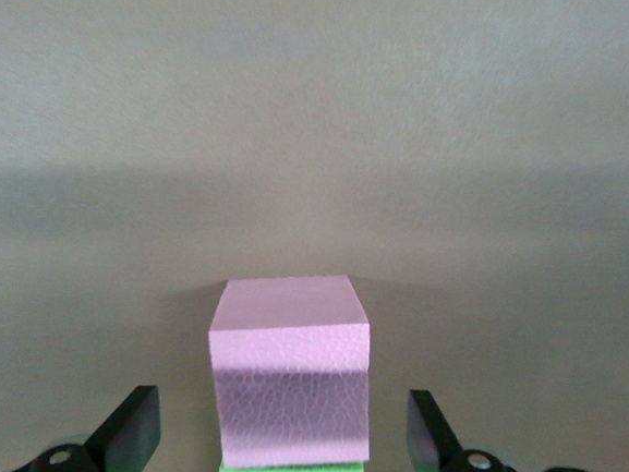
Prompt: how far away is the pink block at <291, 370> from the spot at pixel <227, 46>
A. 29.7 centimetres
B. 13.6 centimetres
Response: B.

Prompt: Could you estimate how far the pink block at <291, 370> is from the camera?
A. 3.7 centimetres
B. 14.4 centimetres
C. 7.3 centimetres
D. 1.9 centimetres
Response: B.

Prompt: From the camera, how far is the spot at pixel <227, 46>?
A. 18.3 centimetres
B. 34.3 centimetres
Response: A.

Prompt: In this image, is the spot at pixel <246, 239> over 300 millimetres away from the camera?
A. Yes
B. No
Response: B.

